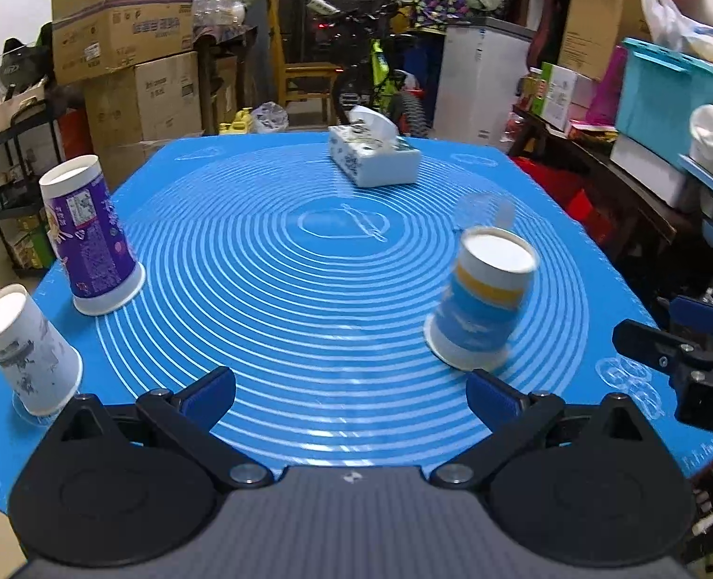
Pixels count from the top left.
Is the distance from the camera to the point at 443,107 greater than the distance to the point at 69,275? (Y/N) Y
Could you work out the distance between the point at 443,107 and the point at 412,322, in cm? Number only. 187.2
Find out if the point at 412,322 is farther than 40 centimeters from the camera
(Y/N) N
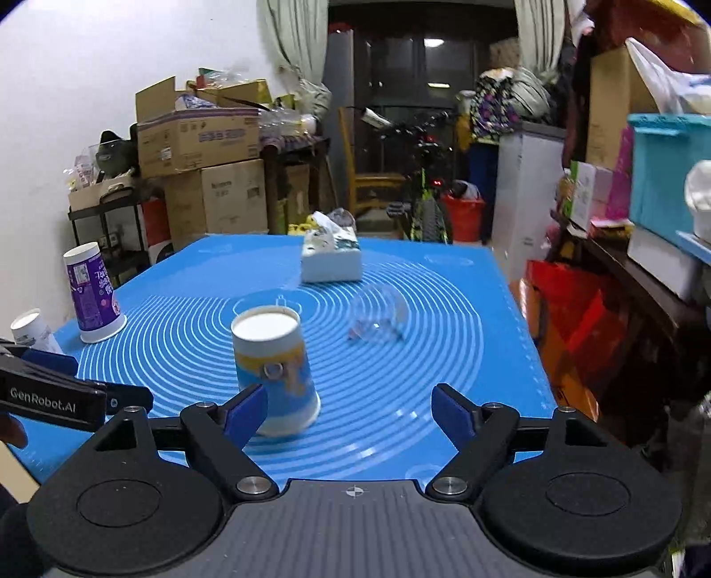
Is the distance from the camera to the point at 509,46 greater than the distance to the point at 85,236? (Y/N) Y
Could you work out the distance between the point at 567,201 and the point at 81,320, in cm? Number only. 135.9
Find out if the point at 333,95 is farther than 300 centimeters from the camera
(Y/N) N
